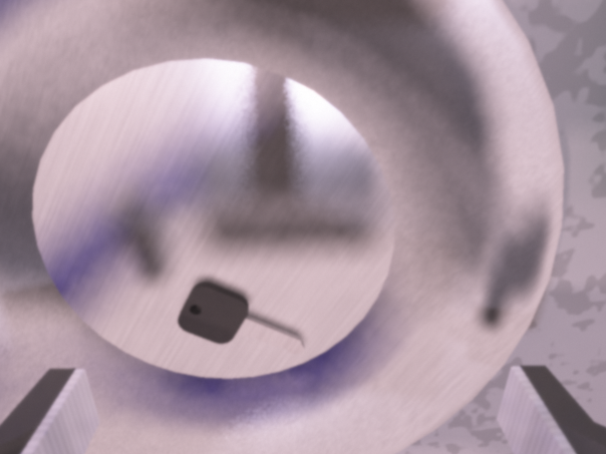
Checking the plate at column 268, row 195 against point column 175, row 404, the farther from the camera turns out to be point column 175, row 404.
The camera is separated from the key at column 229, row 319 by 141 mm.
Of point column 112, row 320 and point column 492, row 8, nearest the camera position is point column 492, row 8.
